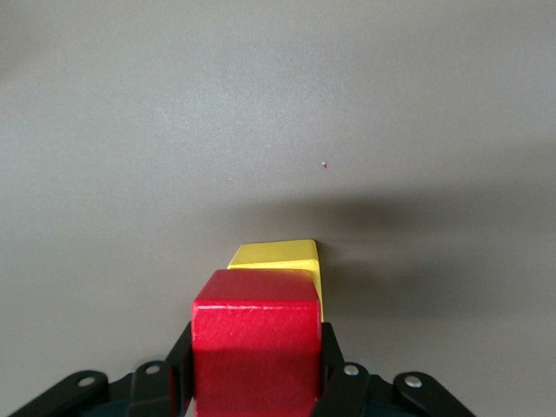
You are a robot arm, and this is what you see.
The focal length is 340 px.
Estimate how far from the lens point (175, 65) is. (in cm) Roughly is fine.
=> around 21 cm
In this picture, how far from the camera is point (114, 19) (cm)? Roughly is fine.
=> around 21 cm
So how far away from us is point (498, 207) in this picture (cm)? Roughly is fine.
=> around 22 cm
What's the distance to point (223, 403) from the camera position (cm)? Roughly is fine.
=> around 13 cm
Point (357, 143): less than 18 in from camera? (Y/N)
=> Y
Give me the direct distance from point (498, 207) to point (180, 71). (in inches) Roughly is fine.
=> around 9 in
